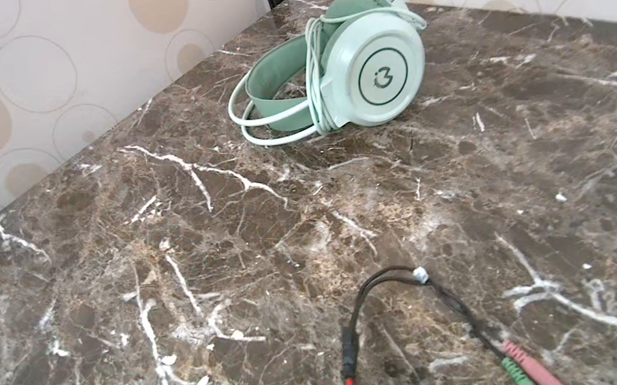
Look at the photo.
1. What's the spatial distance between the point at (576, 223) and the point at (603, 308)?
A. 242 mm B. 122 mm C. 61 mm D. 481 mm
C
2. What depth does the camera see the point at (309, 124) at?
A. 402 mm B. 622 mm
A
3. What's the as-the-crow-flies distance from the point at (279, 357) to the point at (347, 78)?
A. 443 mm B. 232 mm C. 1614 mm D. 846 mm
B
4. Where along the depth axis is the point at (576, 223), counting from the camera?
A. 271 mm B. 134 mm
A
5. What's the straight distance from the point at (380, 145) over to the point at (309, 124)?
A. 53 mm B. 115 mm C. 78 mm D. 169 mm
C
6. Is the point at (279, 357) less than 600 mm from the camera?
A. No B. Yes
B
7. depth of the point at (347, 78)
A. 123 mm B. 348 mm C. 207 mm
B
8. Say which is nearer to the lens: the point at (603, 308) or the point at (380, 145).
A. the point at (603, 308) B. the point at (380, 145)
A
